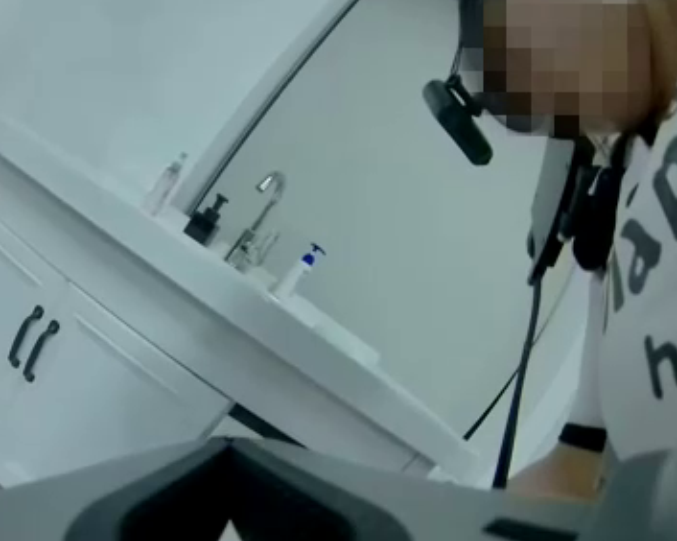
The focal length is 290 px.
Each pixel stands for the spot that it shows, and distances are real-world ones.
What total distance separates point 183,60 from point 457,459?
1213mm

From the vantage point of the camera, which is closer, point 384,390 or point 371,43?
point 384,390

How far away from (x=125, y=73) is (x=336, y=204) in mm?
855

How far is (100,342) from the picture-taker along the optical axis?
294mm

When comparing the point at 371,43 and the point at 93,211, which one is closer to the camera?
the point at 93,211

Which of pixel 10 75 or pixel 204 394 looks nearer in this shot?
pixel 204 394

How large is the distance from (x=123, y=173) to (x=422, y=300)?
3.728ft

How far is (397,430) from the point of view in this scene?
378 millimetres

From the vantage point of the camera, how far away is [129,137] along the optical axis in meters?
0.692

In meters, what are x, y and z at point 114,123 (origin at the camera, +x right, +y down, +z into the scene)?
(-0.654, -0.493, 0.676)

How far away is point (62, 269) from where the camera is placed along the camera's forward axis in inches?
10.82

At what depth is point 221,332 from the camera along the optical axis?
1.114 ft

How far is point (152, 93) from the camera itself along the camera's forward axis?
2.338 feet

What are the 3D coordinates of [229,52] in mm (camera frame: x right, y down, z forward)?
(-293, -715, 783)

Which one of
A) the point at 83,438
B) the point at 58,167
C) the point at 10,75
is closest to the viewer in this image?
the point at 58,167

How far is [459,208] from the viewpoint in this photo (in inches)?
47.16

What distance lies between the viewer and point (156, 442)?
31.6 centimetres

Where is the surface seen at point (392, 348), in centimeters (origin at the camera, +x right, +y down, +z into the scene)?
(21.4, 29.3, 113.6)

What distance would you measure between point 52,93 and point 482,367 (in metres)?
2.008

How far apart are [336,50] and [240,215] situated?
0.786 m

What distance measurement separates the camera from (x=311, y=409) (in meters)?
0.376

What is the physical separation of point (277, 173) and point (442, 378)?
3.399 ft

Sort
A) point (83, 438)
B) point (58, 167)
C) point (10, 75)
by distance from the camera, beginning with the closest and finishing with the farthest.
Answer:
point (58, 167) → point (83, 438) → point (10, 75)
